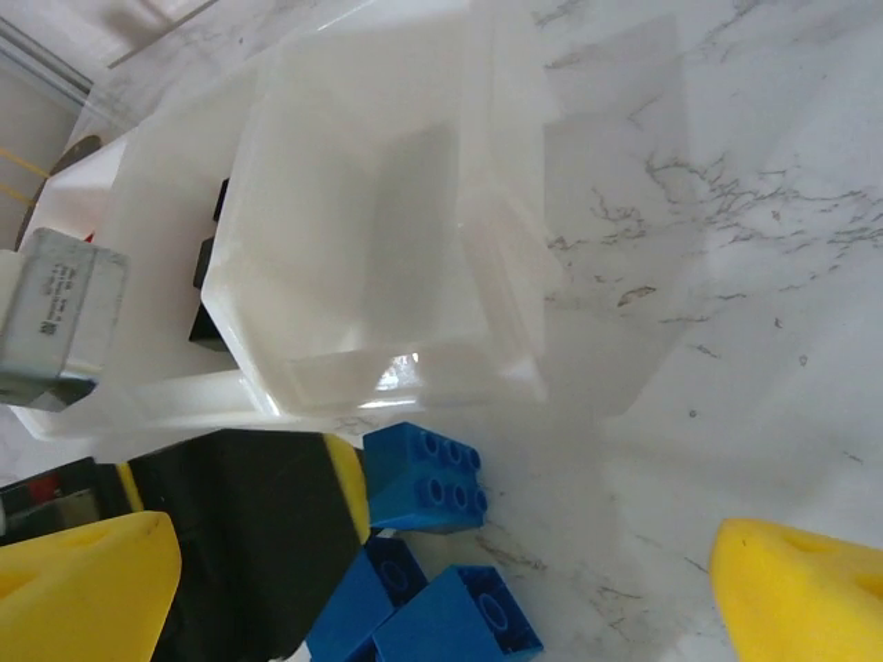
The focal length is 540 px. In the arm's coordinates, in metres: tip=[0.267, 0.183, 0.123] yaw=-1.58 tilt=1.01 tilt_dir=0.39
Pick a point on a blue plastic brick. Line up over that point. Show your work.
Blue plastic brick: pixel (421, 475)
Spot straight below the gripper: (623, 573)
Offset right in the picture ≈ -0.053 m
Offset up in the picture ≈ 0.031 m
Picture right, in the arm's axes = (cos(yaw), sin(yaw)) = (cos(-1.58), sin(-1.58)) = (-0.009, -1.000)
Picture up, in the arm's axes = (-sin(yaw), cos(yaw)) = (1.000, -0.009)
Move = offset right × picture right + offset up × picture up = -0.053 × (-0.009, -1.000) + 0.031 × (1.000, -0.009) = (0.031, 0.053) m
New position = tip + move = (0.267, 0.183) + (0.031, 0.053) = (0.298, 0.236) m
Distance to move = √(0.031² + 0.053²) = 0.061 m
Lined up before the move (within 0.02 m)? 0.061 ≥ 0.02, so no
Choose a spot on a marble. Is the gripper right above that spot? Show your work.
Marble: pixel (712, 368)
Spot straight below the gripper: (623, 573)
Offset right in the picture ≈ 0.039 m
Offset up in the picture ≈ 0.063 m
Picture right, in the arm's axes = (cos(yaw), sin(yaw)) = (cos(-1.58), sin(-1.58)) = (-0.009, -1.000)
Picture up, in the arm's axes = (-sin(yaw), cos(yaw)) = (1.000, -0.009)
Move = offset right × picture right + offset up × picture up = 0.039 × (-0.009, -1.000) + 0.063 × (1.000, -0.009) = (0.063, -0.040) m
New position = tip + move = (0.267, 0.183) + (0.063, -0.040) = (0.330, 0.143) m
Distance to move = √(0.063² + (-0.040)²) = 0.075 m
Lined up (within 0.02 m)? 0.075 ≥ 0.02, so no
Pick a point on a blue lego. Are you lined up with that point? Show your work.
Blue lego: pixel (384, 575)
Spot straight below the gripper: (623, 573)
Offset right in the picture ≈ -0.079 m
Offset up in the picture ≈ 0.000 m
Picture right, in the arm's axes = (cos(yaw), sin(yaw)) = (cos(-1.58), sin(-1.58)) = (-0.009, -1.000)
Picture up, in the arm's axes = (-sin(yaw), cos(yaw)) = (1.000, -0.009)
Move = offset right × picture right + offset up × picture up = -0.079 × (-0.009, -1.000) + 0.000 × (1.000, -0.009) = (0.001, 0.079) m
New position = tip + move = (0.267, 0.183) + (0.001, 0.079) = (0.268, 0.262) m
Distance to move = √(0.001² + 0.079²) = 0.079 m
Lined up (within 0.02 m)? 0.079 ≥ 0.02, so no
